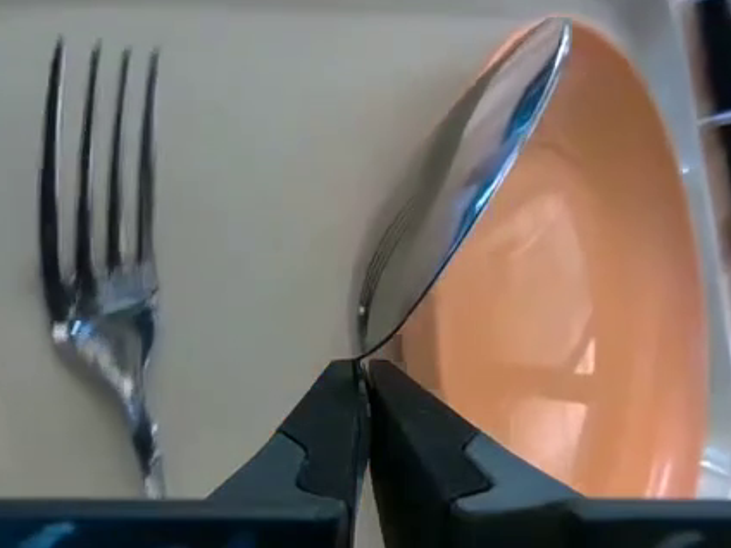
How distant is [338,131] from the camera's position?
0.179m

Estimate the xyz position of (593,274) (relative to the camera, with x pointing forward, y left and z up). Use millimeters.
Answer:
(293, -114, -1)

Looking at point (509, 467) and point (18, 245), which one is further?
point (18, 245)

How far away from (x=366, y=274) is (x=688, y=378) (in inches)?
8.40

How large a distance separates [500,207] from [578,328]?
0.080m

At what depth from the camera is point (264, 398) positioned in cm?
15.0

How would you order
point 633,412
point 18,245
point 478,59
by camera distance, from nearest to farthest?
point 18,245, point 478,59, point 633,412

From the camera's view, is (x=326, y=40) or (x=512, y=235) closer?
(x=326, y=40)

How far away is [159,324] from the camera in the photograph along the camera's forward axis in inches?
5.07

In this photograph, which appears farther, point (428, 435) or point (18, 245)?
point (18, 245)

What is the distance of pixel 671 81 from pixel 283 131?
1.074 ft

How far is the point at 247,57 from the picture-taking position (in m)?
0.155

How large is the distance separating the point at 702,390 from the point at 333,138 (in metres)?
0.247

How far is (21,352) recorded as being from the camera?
0.106m

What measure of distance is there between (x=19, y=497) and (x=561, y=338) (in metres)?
0.231

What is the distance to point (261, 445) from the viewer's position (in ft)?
0.485

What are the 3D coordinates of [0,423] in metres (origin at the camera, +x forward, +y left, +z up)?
(0.101, 0.071, -0.029)

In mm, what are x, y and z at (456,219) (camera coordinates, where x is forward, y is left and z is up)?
(150, -23, 14)

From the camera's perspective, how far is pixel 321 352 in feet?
0.546

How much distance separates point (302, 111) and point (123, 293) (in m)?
0.079

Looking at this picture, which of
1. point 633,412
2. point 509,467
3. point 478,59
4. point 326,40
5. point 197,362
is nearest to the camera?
point 509,467

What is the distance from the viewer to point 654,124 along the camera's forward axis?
28.8cm

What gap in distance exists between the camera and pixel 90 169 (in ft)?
0.392
